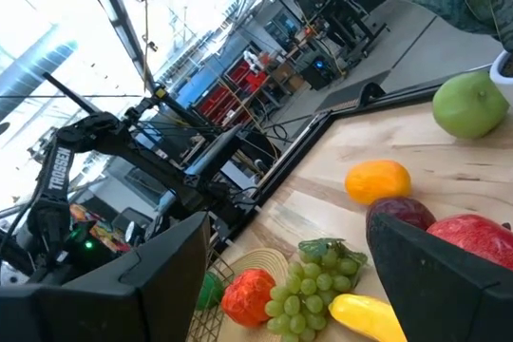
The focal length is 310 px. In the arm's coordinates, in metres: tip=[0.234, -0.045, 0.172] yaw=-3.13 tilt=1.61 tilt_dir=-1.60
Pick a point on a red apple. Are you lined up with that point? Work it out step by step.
Red apple: at (466, 231)
Going straight down, the gripper lands: below the picture
Error right in the picture ≈ 0.053 m
Error up in the picture ≈ 0.075 m
Picture right, in the arm's axes = (cos(yaw), sin(yaw)) = (cos(-3.13), sin(-3.13)) = (-1.000, -0.012)
Picture up, in the arm's axes = (-sin(yaw), cos(yaw)) = (0.012, -1.000)
Move = error right · picture right + error up · picture up = 0.053 · (-1.000, -0.012) + 0.075 · (0.012, -1.000) = (-0.052, -0.076) m
Target = tip + move = (0.234, -0.045) + (-0.052, -0.076) = (0.182, -0.121) m
Length of the move = √((-0.052)² + (-0.076)²) = 0.092 m
Lined up (within 0.02 m)? 0.092 ≥ 0.02, so no
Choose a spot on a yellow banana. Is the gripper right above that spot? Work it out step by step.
Yellow banana: at (359, 312)
Going straight down, the gripper lands: below the picture
Error right in the picture ≈ -0.052 m
Error up in the picture ≈ 0.121 m
Picture right, in the arm's axes = (cos(yaw), sin(yaw)) = (cos(-3.13), sin(-3.13)) = (-1.000, -0.012)
Picture up, in the arm's axes = (-sin(yaw), cos(yaw)) = (0.012, -1.000)
Move = error right · picture right + error up · picture up = -0.052 · (-1.000, -0.012) + 0.121 · (0.012, -1.000) = (0.053, -0.120) m
Target = tip + move = (0.234, -0.045) + (0.053, -0.120) = (0.287, -0.165) m
Length of the move = √(0.053² + (-0.120)²) = 0.131 m
Lined up (within 0.02 m)? 0.131 ≥ 0.02, so no
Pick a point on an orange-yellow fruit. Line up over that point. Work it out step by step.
Orange-yellow fruit: at (378, 180)
Going straight down, the gripper lands: below the picture
Error right in the picture ≈ 0.041 m
Error up in the picture ≈ 0.251 m
Picture right, in the arm's axes = (cos(yaw), sin(yaw)) = (cos(-3.13), sin(-3.13)) = (-1.000, -0.012)
Picture up, in the arm's axes = (-sin(yaw), cos(yaw)) = (0.012, -1.000)
Move = error right · picture right + error up · picture up = 0.041 · (-1.000, -0.012) + 0.251 · (0.012, -1.000) = (-0.038, -0.251) m
Target = tip + move = (0.234, -0.045) + (-0.038, -0.251) = (0.196, -0.296) m
Length of the move = √((-0.038)² + (-0.251)²) = 0.254 m
Lined up already (within 0.02 m)? 0.254 ≥ 0.02, so no
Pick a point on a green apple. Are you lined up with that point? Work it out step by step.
Green apple: at (469, 101)
Going straight down, the gripper lands: below the picture
Error right in the picture ≈ 0.166 m
Error up in the picture ≈ 0.238 m
Picture right, in the arm's axes = (cos(yaw), sin(yaw)) = (cos(-3.13), sin(-3.13)) = (-1.000, -0.012)
Picture up, in the arm's axes = (-sin(yaw), cos(yaw)) = (0.012, -1.000)
Move = error right · picture right + error up · picture up = 0.166 · (-1.000, -0.012) + 0.238 · (0.012, -1.000) = (-0.163, -0.240) m
Target = tip + move = (0.234, -0.045) + (-0.163, -0.240) = (0.071, -0.285) m
Length of the move = √((-0.163)² + (-0.240)²) = 0.290 m
Lined up (within 0.02 m)? 0.290 ≥ 0.02, so no
